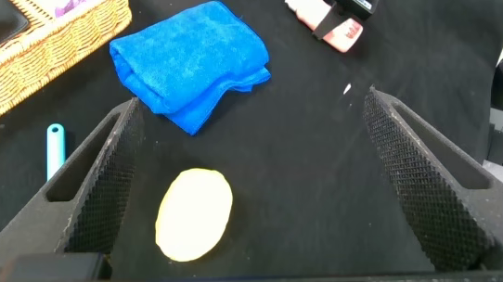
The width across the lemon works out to 59 mm.
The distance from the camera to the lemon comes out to 246 mm.
